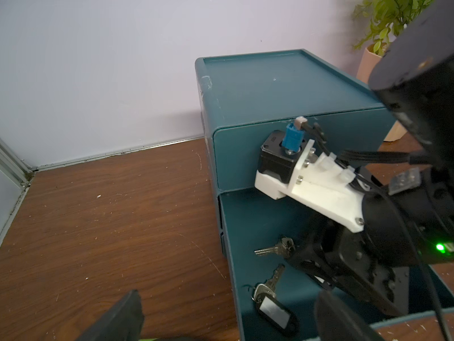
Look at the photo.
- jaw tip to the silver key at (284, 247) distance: 167 millimeters
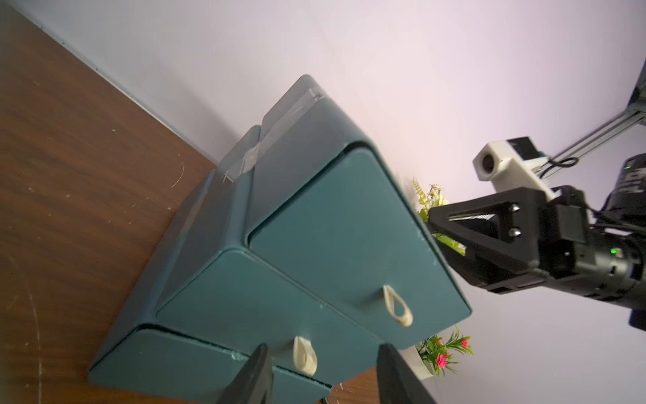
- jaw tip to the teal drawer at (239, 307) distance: 63 millimeters
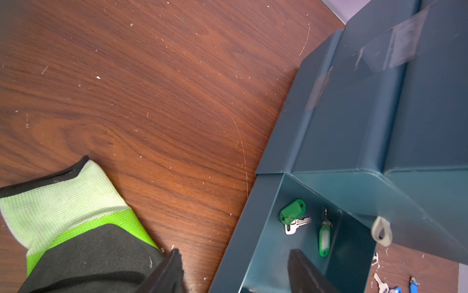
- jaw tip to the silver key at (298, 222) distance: 187 millimeters
